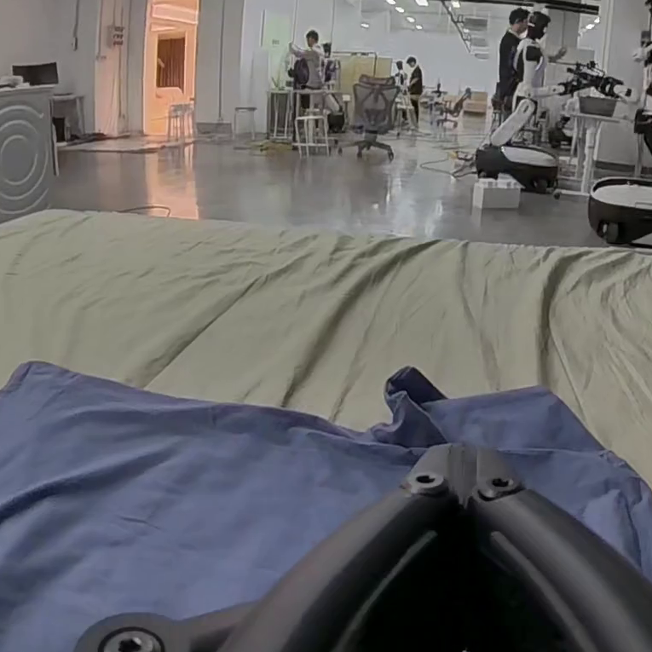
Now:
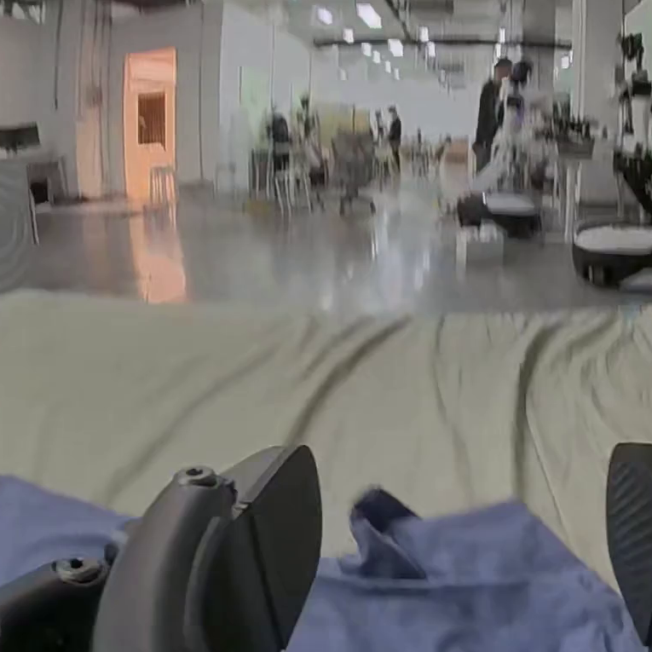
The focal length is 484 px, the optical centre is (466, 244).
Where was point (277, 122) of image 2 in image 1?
[298, 67]
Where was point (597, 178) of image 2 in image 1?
[617, 138]
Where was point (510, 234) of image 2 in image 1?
[526, 187]
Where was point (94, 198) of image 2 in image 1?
[110, 136]
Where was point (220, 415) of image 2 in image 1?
[253, 311]
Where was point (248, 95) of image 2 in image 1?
[269, 39]
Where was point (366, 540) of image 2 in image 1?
[402, 408]
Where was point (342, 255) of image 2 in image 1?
[356, 198]
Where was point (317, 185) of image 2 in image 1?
[336, 130]
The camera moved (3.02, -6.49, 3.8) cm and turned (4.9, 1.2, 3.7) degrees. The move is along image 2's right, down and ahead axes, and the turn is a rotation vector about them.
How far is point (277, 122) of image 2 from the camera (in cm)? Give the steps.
Same point in image 1: (298, 67)
Lens distortion: too large to triangulate
Depth ≈ 584.0 cm
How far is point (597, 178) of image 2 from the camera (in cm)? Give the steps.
Same point in image 1: (617, 138)
Lens distortion: too large to triangulate
Depth ≈ 487.0 cm
